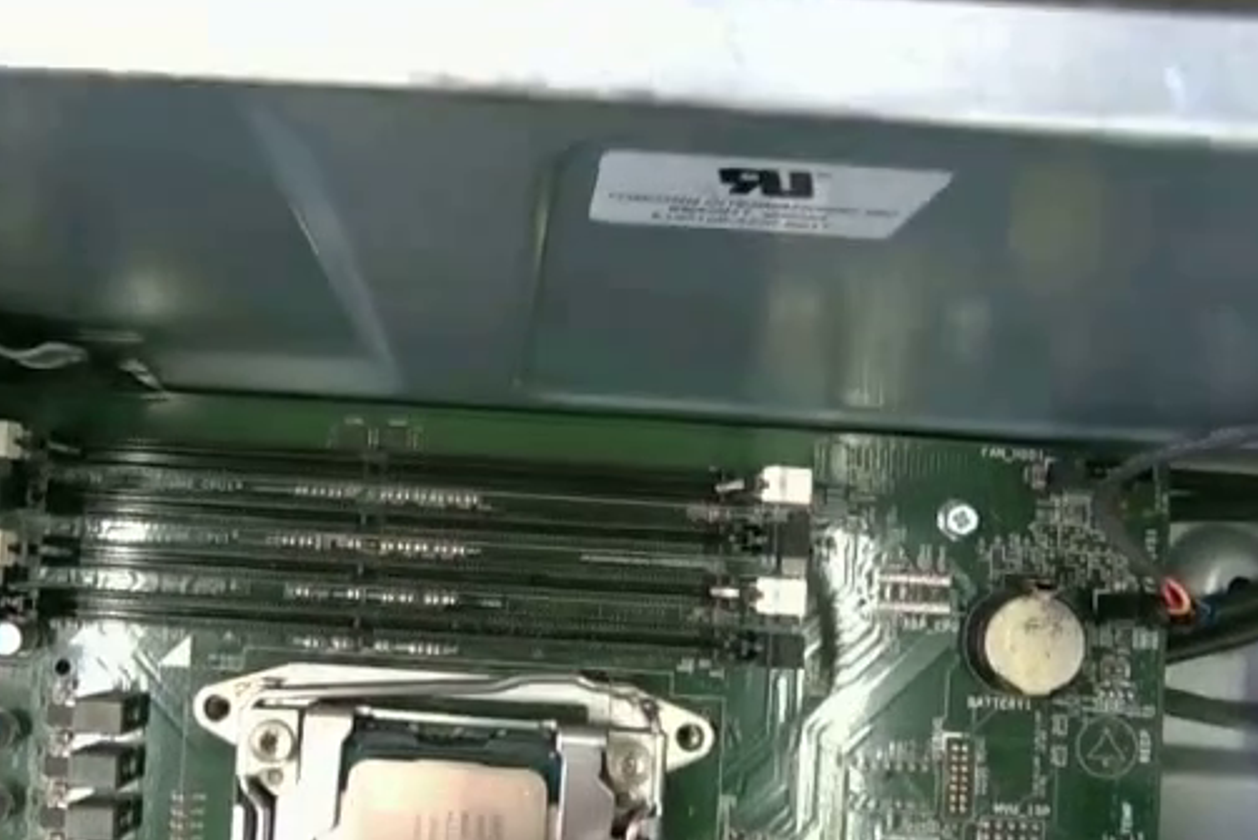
Quick check: width of the coin battery located at (1028, 643)? Measure in cm. Format: JSON
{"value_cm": 2.3}
How far does the green motherboard located at (890, 758) lie from the point of view of this shot? Measure in cm. Format: JSON
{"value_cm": 19.8}
What's the camera depth reading for the cpu cover located at (269, 768)? Measure in cm. Format: JSON
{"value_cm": 19.3}
